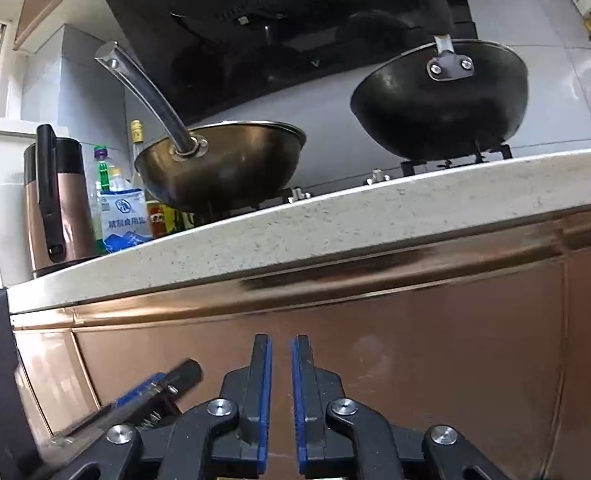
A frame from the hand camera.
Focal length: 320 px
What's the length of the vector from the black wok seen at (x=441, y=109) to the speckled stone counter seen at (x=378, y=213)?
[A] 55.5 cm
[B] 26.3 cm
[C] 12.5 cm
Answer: [B]
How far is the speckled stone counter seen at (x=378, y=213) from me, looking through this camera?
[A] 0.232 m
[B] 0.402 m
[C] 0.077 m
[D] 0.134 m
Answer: [A]
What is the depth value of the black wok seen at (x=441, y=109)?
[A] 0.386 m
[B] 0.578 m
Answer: [A]
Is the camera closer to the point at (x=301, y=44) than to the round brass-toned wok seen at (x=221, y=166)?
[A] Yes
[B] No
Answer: [B]
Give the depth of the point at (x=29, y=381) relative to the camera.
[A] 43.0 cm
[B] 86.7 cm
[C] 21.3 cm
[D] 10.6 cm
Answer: [A]
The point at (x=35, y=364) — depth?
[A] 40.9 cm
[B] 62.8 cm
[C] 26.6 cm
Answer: [A]
